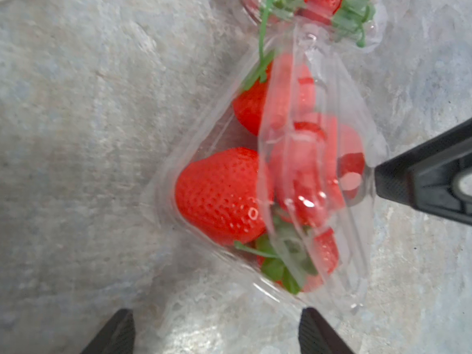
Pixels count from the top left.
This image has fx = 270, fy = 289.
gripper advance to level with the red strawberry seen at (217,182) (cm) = 2.9
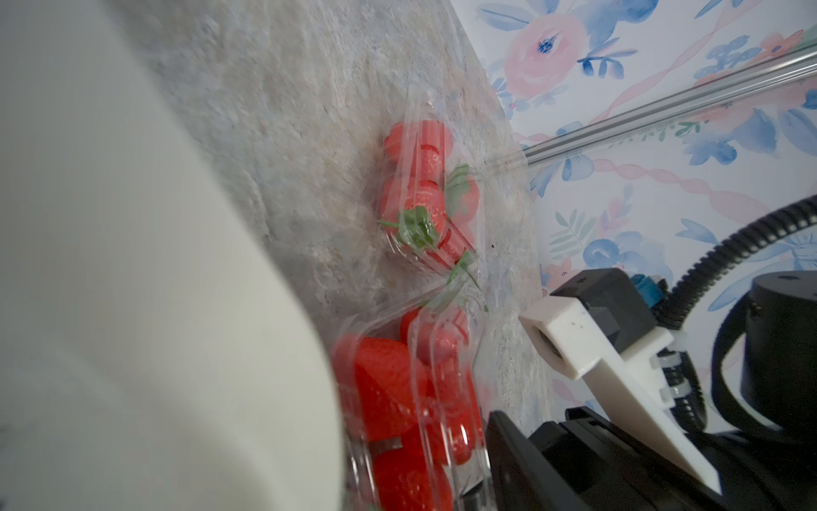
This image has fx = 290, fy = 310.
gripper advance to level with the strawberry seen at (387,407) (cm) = 1.2
